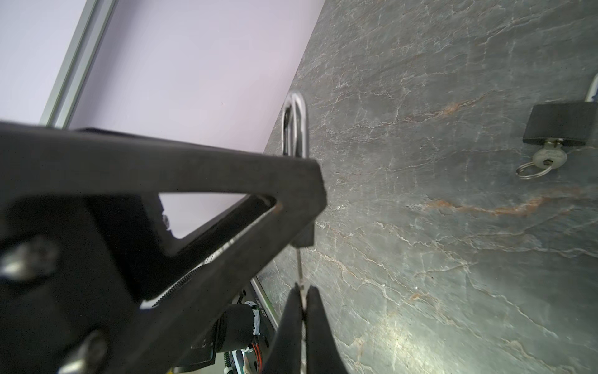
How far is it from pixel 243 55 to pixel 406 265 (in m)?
0.566

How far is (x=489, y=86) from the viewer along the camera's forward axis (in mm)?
208

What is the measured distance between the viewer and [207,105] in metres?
0.524

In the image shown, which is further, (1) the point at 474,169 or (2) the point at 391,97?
(2) the point at 391,97

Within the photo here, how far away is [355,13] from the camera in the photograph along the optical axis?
1.411ft

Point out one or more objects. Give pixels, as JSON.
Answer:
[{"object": "key", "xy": [300, 263]}]

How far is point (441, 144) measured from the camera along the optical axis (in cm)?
22.7

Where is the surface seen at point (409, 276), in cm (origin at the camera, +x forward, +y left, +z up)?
(21.3, -10.8, -9.1)

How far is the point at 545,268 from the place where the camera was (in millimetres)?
148

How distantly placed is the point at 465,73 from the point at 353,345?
0.306 m

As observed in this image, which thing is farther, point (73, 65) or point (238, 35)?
point (238, 35)

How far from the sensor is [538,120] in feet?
0.544

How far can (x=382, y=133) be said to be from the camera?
11.39 inches

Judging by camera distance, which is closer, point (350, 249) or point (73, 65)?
point (350, 249)

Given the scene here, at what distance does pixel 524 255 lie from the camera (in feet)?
0.519

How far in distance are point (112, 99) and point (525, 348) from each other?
67.4 cm

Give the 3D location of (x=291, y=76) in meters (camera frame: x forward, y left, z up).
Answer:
(0.623, 0.031, 0.289)

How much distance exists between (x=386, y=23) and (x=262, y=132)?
1.262 feet
